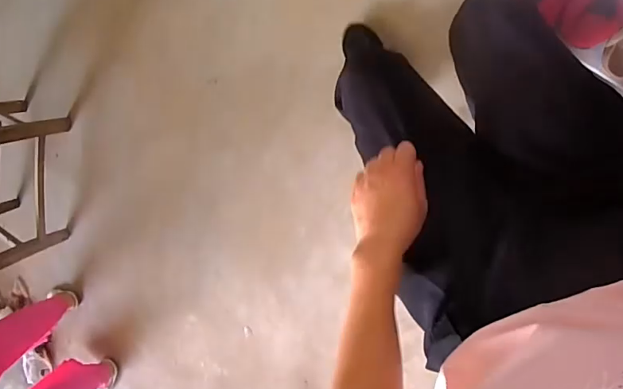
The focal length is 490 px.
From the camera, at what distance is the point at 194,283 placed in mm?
1441

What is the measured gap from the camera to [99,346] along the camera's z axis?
168.4 cm

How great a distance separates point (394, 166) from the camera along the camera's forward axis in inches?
20.55

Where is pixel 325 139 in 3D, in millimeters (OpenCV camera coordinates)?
(34, -134, 1212)

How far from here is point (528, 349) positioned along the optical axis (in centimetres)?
32.3

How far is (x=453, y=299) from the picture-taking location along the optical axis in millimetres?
506

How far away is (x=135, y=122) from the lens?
4.646 feet

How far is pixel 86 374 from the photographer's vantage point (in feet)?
5.672

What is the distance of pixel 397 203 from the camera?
495mm

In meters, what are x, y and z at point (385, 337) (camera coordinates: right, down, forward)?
(0.063, 0.130, 0.437)

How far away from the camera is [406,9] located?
1.055m
